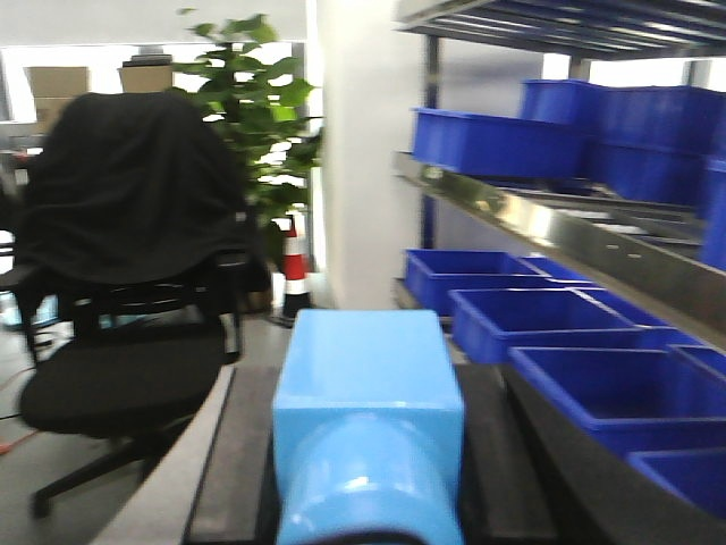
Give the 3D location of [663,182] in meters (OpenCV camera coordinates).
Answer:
(0.765, -0.187, 1.446)

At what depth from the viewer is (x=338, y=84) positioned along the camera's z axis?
2086 millimetres

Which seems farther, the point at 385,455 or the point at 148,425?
the point at 148,425

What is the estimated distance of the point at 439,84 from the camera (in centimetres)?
206.6

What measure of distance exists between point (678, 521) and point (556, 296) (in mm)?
1826

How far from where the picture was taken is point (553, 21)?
5.199 feet

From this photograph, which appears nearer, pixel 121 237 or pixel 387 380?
pixel 387 380

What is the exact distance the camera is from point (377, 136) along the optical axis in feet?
7.02

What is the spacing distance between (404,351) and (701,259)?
0.84 metres

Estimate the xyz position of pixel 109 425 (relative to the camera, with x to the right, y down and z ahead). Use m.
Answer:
(-0.574, 0.385, 1.289)

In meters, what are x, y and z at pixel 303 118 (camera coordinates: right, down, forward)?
(-0.270, -0.627, 2.577)

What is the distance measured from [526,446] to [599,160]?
5.646ft

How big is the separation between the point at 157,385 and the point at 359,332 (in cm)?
137.9

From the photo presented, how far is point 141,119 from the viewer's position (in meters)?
1.64

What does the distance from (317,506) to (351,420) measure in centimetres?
1.4

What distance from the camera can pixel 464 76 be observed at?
2097 millimetres

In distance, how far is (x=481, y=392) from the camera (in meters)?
0.10

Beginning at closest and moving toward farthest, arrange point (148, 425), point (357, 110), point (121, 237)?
point (148, 425) < point (121, 237) < point (357, 110)

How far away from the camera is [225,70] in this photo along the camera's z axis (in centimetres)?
248.3

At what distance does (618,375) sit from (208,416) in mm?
1509

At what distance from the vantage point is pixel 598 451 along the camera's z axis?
3.23 inches

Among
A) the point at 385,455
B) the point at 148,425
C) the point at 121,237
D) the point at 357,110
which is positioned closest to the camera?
the point at 385,455

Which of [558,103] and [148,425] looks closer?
[148,425]
